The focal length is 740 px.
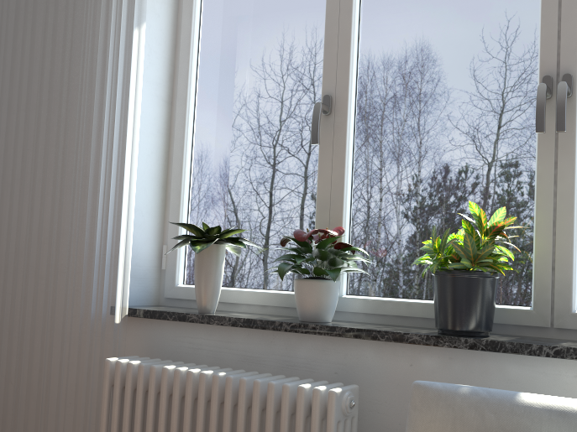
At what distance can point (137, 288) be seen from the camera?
2.84 metres

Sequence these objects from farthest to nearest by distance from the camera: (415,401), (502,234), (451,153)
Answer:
(451,153) → (502,234) → (415,401)

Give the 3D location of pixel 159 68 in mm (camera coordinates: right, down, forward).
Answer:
(-505, -578, 2938)

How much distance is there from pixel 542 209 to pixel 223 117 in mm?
1286

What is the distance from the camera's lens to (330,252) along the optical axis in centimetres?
236

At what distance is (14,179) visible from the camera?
2994 mm

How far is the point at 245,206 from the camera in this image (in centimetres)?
280

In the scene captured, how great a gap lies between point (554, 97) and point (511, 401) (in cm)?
98

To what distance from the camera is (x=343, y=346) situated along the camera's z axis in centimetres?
224

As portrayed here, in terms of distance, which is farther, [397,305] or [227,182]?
[227,182]

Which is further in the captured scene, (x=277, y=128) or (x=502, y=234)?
(x=277, y=128)

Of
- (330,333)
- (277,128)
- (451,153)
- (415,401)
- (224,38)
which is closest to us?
(415,401)

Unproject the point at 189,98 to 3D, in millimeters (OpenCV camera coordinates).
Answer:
(-390, -464, 2959)

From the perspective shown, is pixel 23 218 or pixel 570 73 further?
pixel 23 218

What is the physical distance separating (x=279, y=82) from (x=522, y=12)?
91cm

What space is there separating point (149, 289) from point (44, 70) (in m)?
0.95

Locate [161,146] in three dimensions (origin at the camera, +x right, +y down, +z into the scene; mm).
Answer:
(-497, -274, 2952)

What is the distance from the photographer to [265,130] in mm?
2781

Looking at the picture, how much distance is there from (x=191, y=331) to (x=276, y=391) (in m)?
0.54

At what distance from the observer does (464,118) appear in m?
2.36

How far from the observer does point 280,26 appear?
2.79m

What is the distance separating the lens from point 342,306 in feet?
8.20

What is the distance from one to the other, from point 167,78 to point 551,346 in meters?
1.82
